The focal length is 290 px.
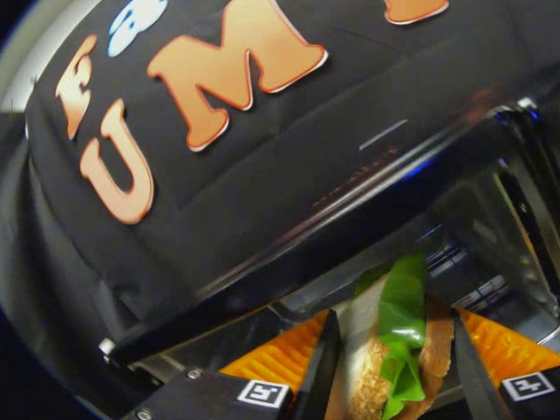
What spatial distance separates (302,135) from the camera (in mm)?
521

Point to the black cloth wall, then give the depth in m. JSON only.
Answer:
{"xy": [253, 129], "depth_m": 0.544}

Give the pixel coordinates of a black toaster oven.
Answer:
(431, 156)

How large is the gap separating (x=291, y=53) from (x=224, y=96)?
16.2 cm

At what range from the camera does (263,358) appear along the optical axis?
9.4 cm

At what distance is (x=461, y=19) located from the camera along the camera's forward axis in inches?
14.49

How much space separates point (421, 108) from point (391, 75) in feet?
0.298

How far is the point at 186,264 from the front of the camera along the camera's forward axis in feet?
2.252

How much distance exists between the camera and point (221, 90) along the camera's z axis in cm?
54.1

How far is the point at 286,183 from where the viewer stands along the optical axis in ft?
1.821

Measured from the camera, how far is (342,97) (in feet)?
1.580

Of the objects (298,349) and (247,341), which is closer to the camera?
(298,349)

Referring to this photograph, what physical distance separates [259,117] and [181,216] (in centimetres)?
30.7

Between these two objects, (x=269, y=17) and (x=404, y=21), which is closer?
(x=404, y=21)

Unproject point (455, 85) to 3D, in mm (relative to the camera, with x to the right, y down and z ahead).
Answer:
(305, -269, 415)

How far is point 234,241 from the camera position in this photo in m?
0.625

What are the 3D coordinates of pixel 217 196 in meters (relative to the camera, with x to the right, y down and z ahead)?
(-0.134, -0.031, 0.606)

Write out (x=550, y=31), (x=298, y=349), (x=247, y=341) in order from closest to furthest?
(x=298, y=349) → (x=247, y=341) → (x=550, y=31)

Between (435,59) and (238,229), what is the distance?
55.0 cm
